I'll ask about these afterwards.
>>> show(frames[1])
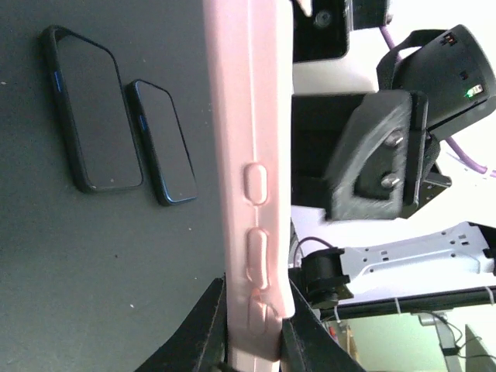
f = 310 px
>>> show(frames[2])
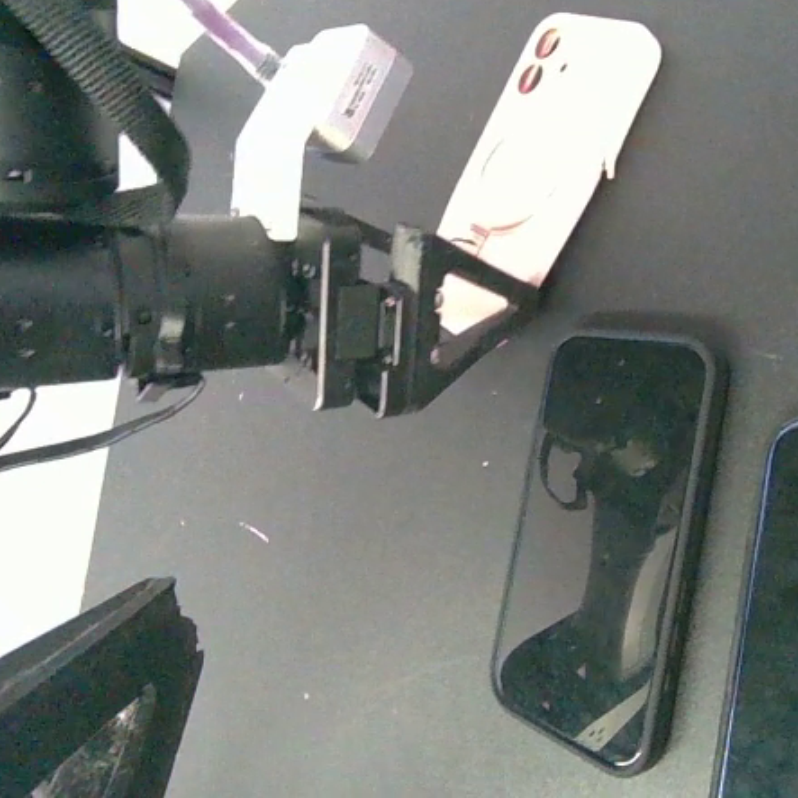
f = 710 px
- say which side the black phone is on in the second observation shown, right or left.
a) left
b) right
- b) right
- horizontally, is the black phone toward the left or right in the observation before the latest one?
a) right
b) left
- b) left
